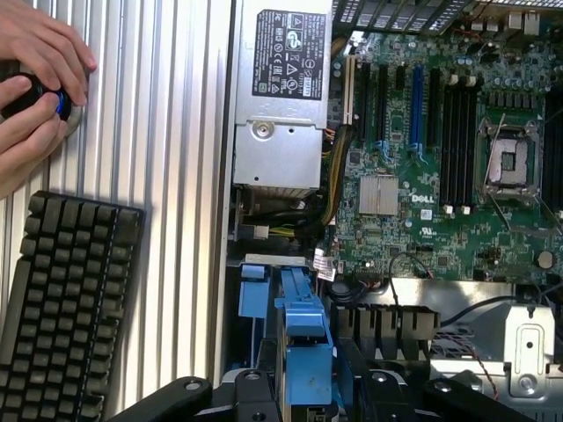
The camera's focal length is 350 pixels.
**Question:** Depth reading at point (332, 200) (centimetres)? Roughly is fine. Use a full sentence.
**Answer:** The photo places point (332, 200) at a depth of 32 centimetres.

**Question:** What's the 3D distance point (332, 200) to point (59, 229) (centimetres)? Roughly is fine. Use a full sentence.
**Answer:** The Euclidean distance from point (332, 200) to point (59, 229) measures 29 centimetres.

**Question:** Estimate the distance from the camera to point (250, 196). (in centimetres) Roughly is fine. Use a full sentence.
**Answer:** The estimated depth of point (250, 196) from the camera is 29 centimetres.

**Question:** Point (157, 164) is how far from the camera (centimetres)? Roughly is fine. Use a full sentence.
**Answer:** The camera is separated from point (157, 164) by 41 centimetres.

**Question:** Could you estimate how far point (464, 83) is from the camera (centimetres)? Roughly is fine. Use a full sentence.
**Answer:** In camera coordinates, point (464, 83) has a depth of 39 centimetres.

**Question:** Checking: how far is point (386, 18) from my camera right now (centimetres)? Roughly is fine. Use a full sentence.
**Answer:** The distance between the lens and point (386, 18) is 38 centimetres.

